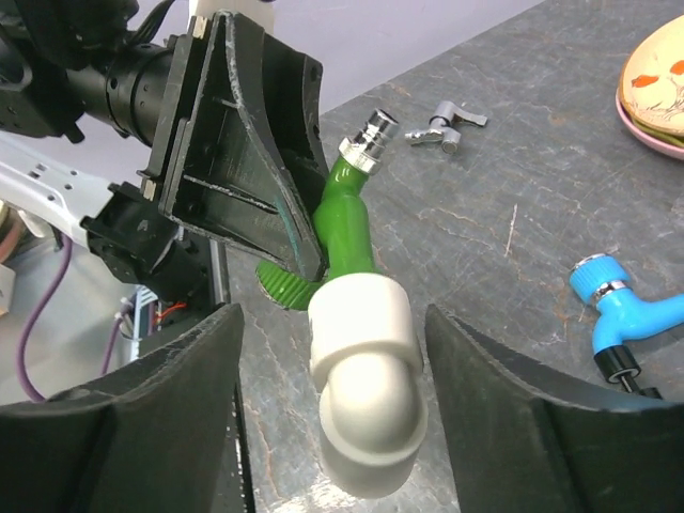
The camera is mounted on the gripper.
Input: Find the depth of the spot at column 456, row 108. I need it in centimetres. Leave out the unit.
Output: 53.1
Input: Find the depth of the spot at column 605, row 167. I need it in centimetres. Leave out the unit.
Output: 41.9
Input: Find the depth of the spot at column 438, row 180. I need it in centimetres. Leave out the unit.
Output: 49.3
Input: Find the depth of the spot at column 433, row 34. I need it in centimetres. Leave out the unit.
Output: 70.1
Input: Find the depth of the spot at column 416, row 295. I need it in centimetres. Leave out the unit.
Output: 40.8
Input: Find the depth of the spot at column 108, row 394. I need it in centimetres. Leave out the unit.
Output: 7.7
